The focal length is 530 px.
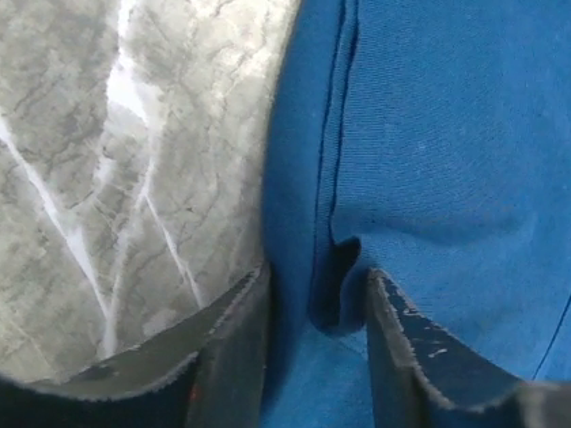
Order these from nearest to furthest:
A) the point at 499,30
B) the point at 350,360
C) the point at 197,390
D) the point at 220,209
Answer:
1. the point at 197,390
2. the point at 220,209
3. the point at 350,360
4. the point at 499,30

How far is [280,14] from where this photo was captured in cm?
14.3

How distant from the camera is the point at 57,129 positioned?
11.4 centimetres

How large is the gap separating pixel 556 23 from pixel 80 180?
20.3 centimetres

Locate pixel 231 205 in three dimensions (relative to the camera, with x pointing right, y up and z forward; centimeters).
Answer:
(-1.4, 0.2, 14.2)

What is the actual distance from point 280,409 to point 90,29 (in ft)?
0.352

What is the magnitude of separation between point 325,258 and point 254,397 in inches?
1.72

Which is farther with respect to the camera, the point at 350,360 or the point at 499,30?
the point at 499,30

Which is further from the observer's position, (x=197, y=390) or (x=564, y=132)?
(x=564, y=132)

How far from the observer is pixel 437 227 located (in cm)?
18.4

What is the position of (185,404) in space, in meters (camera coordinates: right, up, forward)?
(-0.014, -0.026, 0.075)

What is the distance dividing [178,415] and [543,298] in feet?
0.671

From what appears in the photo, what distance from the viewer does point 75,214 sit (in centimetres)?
11.9

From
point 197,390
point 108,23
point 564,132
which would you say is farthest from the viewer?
point 564,132

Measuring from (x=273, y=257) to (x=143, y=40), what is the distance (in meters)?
0.064

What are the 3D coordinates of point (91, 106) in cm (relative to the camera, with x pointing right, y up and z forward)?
(-4.1, 2.3, 11.8)

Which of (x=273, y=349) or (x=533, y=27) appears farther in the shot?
(x=533, y=27)

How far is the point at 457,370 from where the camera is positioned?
77 millimetres

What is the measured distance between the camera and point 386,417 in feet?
0.301

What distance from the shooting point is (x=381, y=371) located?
0.105m

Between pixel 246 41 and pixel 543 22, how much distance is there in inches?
5.63

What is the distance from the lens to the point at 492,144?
205 millimetres

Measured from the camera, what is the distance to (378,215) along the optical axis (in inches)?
6.52
